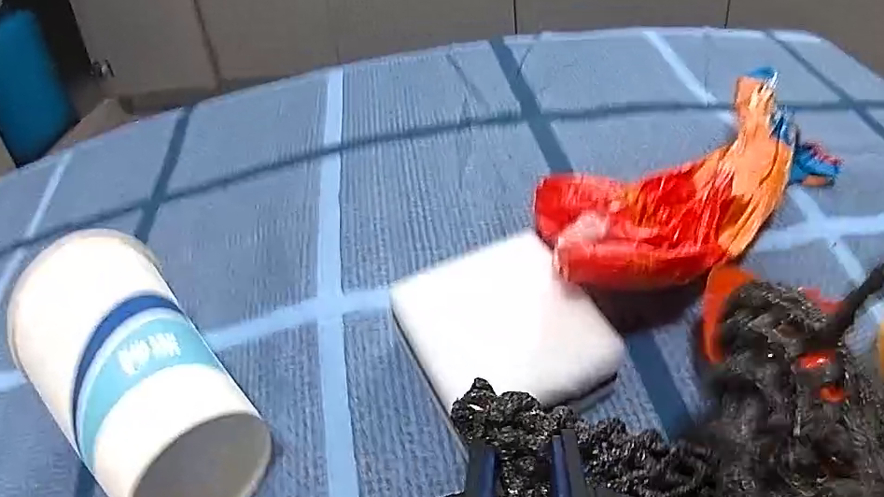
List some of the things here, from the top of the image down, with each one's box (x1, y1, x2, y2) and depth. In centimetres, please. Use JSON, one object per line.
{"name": "red orange plastic wrapper", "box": [534, 71, 838, 290], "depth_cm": 18.6}
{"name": "white sponge", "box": [390, 232, 624, 411], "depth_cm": 17.0}

